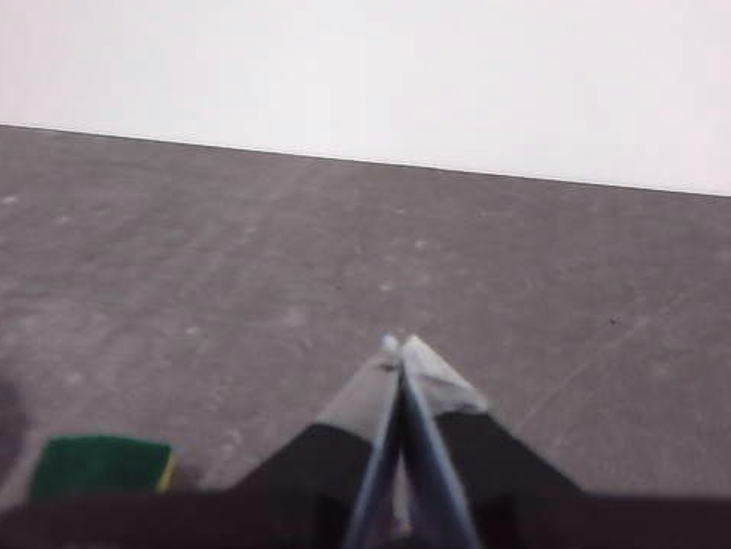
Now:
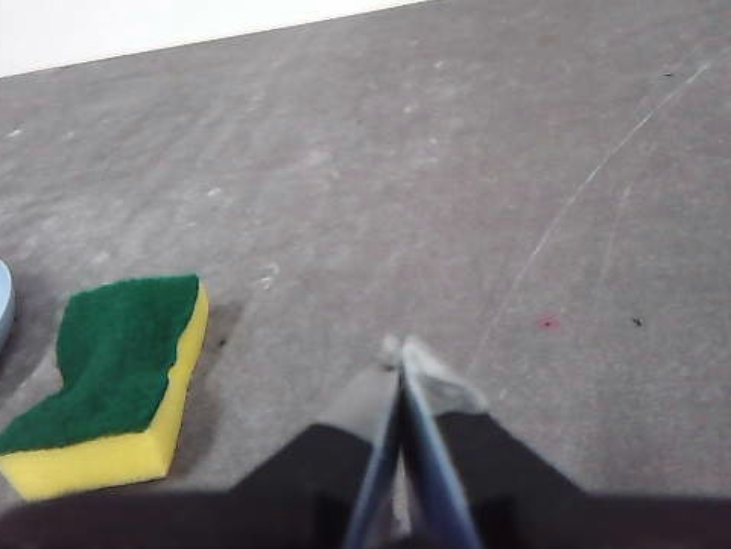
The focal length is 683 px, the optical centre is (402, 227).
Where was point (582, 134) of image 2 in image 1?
[530, 365]
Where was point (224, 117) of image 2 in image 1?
[214, 244]
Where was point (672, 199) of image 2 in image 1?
[592, 462]
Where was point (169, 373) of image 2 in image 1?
hidden
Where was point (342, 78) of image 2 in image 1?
[331, 232]
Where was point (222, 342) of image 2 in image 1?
hidden
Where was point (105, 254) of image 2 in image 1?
[79, 376]
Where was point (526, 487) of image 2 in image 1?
on the gripper
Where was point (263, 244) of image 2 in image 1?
[231, 406]
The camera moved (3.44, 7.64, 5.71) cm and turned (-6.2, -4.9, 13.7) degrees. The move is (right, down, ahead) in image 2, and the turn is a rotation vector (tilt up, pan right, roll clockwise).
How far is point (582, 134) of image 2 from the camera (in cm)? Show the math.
Match in image 1: (530, 365)
Lens distortion: small
Corrected for the turn = (530, 365) rotated by (6.2, 4.9, -13.7) degrees = (610, 251)
Parallax in y = 251 - 134 = 117 px
Pixels from centre = 251 - 227 = 24 px
Depth = (focal length * move down - pixels from centre * move ahead) / parallax = (683 * 7.64 - 24 * 5.71) / 117 = (5218.12 - 137.04) / 117 = 5081.08 / 117 = 43.4 cm
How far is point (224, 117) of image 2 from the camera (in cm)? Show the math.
Match in image 1: (214, 244)
Lens distortion: small
Corrected for the turn = (214, 244) rotated by (6.2, 4.9, -13.7) degrees = (276, 207)
Parallax in y = 207 - 117 = 90 px
Pixels from centre = 207 - 227 = -20 px
Depth = (focal length * move down - pixels from centre * move ahead) / parallax = (683 * 7.64 - (-20) * 5.71) / 90 = (5218.12 - (-114.2)) / 90 = 5332.32 / 90 = 59.2 cm
